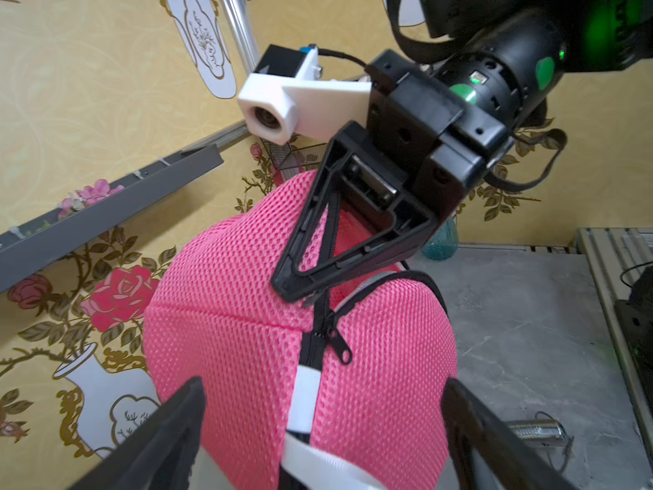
The z-distance from the camera to the point at [580, 467] is 343 mm.
The z-distance from the camera to the point at [278, 383] is 131 mm.
The z-distance from the camera to the point at [232, 241] is 162 mm.
The z-distance from the camera to the point at [581, 124] is 541 mm.
The z-distance from the camera to the point at [65, 441] is 450 mm.
The z-distance from the camera to the point at [534, 59] is 142 mm.
